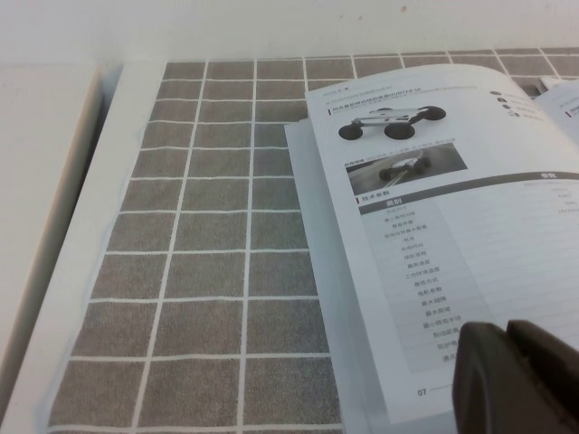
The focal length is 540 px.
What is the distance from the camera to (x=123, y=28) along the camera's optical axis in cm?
54.1

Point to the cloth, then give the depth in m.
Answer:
(209, 270), 0.342 m

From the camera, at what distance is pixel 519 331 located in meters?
0.104

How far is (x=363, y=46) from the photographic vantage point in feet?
1.909

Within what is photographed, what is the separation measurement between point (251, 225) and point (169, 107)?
18.3 centimetres

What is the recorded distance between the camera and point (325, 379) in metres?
0.283

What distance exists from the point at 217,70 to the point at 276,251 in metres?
0.275

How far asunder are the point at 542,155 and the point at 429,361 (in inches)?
6.86

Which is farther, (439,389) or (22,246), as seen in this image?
(22,246)

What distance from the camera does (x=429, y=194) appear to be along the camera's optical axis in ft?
1.091

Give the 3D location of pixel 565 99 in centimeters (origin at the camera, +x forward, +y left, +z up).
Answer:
(47.4, -24.1, 10.8)

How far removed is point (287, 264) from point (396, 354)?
0.352 ft

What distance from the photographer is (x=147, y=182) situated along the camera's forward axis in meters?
0.413

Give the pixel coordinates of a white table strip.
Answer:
[100, 209]

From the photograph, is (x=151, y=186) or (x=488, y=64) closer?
(x=151, y=186)

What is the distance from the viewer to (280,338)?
0.993ft

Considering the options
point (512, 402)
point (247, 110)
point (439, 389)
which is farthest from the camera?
point (247, 110)

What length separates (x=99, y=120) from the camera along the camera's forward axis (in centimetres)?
53.3

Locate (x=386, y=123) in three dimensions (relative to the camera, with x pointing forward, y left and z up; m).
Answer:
(0.401, -0.074, 0.074)
